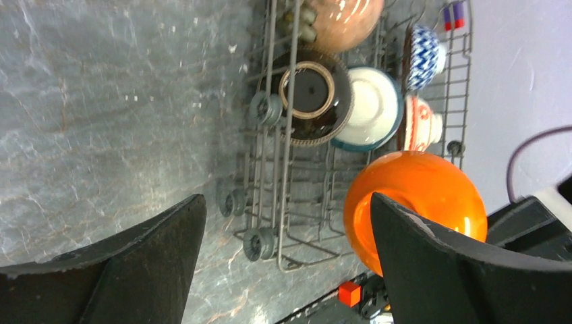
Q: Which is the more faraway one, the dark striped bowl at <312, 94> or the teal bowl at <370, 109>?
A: The teal bowl
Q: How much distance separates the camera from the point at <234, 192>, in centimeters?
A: 30.6 cm
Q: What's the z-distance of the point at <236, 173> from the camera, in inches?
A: 13.2 in
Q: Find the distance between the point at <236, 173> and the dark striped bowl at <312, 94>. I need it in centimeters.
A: 12.6 cm
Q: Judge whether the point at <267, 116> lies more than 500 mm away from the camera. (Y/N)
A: N
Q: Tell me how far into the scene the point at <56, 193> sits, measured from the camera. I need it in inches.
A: 8.9 in
